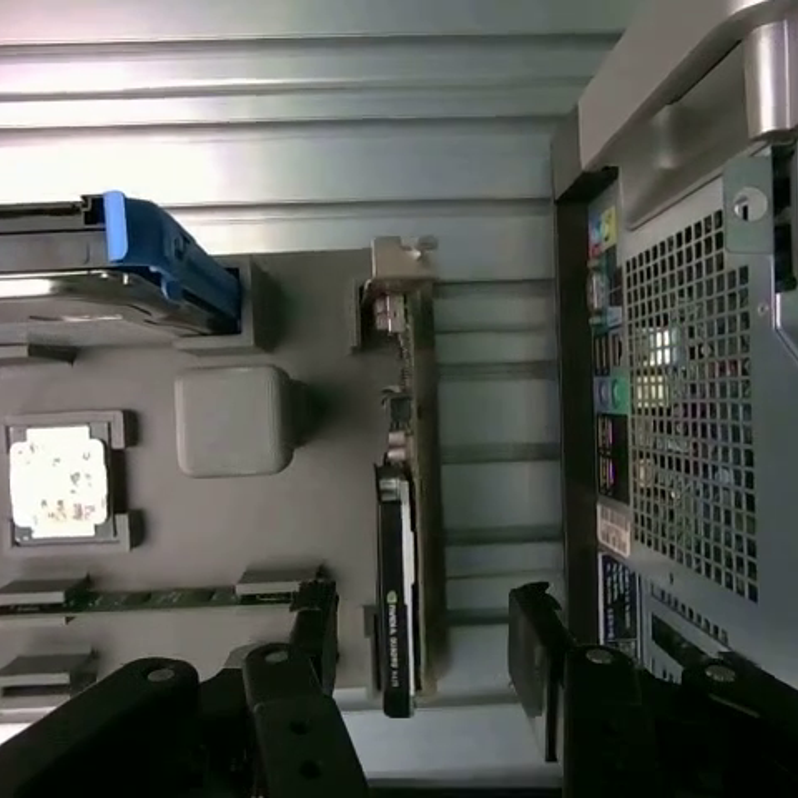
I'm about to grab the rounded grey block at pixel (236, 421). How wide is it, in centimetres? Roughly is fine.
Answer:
About 3 cm across.
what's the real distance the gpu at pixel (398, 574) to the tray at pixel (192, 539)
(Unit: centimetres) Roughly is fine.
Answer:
Around 12 cm.
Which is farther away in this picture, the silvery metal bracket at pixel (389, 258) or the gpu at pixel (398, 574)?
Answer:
The gpu is farther.
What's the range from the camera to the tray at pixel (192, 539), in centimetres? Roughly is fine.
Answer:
I'd say 31 cm.
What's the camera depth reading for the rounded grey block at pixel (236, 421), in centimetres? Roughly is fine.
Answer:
Somewhere near 17 cm.
